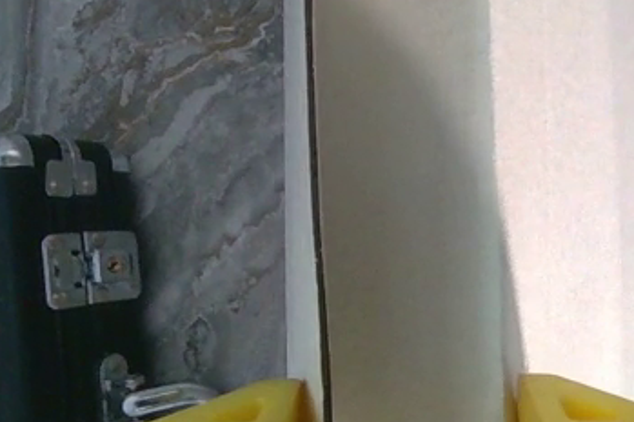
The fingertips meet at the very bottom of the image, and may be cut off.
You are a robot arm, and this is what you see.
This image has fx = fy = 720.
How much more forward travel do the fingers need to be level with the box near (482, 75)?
1.3 cm
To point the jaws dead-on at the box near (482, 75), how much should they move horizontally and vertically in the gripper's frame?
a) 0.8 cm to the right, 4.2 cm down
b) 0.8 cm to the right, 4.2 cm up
b
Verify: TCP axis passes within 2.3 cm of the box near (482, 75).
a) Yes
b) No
b
